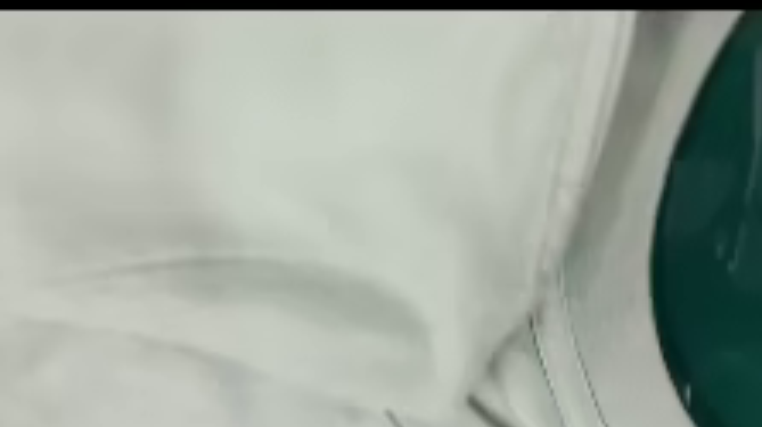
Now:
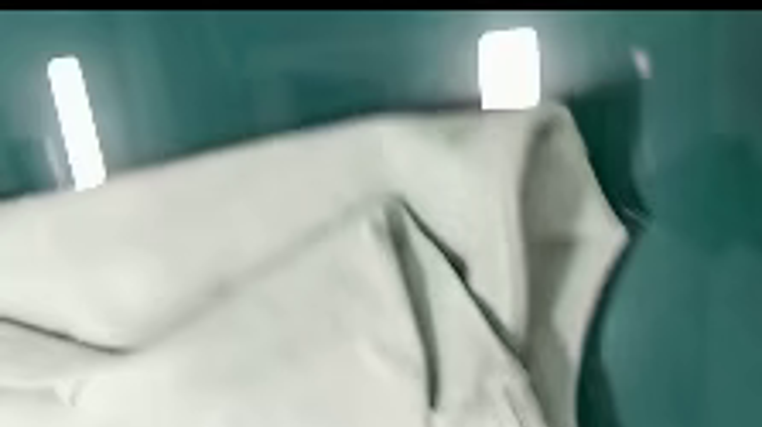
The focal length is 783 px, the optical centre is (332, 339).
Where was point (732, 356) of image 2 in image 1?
out of view
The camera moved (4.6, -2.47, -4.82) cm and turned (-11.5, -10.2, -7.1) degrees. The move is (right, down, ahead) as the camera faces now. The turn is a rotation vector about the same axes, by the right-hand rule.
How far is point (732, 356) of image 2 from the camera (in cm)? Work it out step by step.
Same point in image 1: out of view, so can't triangulate
Depth by eye ≈ 24.1 cm
